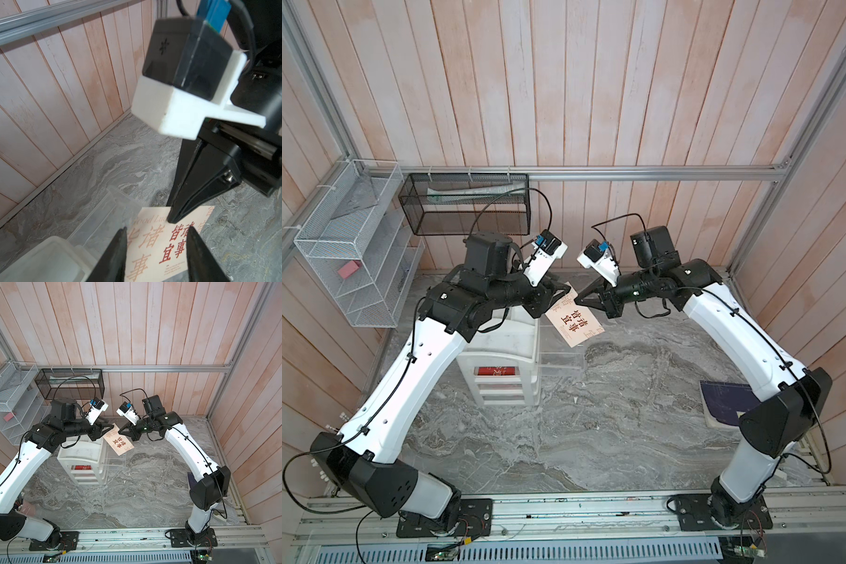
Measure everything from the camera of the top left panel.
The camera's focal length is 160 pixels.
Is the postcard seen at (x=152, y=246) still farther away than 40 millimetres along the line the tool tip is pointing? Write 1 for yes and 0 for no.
0

